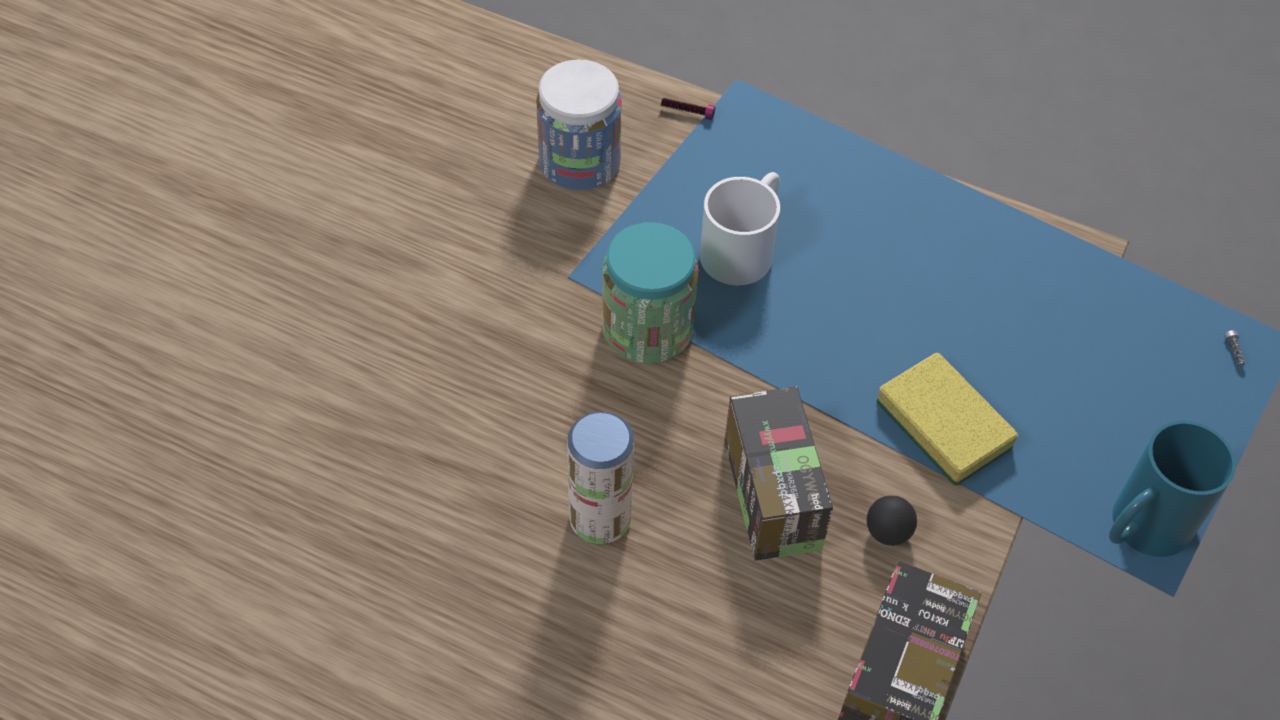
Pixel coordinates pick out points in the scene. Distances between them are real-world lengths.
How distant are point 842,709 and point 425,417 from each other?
1.493 ft

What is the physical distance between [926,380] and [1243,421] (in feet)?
0.96

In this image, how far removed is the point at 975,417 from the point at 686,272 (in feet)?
0.94

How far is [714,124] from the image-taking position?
159.2cm

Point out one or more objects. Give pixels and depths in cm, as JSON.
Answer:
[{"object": "jar", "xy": [579, 124], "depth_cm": 145.9}, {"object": "box", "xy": [777, 473], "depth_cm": 127.0}]

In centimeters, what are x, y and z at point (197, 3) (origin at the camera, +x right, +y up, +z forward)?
(-48.3, 38.9, 167.9)

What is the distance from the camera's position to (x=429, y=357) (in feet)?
4.66

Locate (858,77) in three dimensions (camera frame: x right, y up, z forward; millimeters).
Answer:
(418, 541, 2947)

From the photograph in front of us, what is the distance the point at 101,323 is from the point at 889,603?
2.515 ft

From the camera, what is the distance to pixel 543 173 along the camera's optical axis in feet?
5.06

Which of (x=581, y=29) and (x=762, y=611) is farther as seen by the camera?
(x=581, y=29)

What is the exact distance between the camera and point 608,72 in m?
1.48

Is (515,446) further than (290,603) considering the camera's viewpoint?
Yes

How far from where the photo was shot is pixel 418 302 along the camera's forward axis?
1455mm

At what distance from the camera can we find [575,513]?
1.28 metres

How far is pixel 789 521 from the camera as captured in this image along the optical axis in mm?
1258

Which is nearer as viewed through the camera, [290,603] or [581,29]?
[290,603]

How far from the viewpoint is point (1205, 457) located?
1.29 metres
